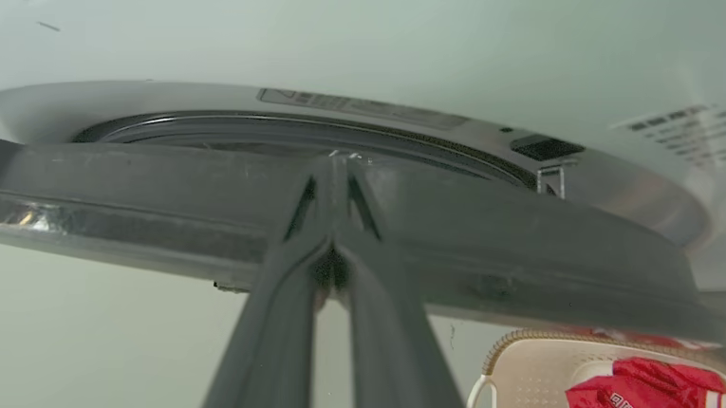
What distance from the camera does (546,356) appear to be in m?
0.626

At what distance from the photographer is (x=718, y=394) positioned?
1.739ft

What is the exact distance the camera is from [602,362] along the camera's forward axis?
2.058 ft

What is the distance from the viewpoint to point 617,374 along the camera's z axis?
609 millimetres
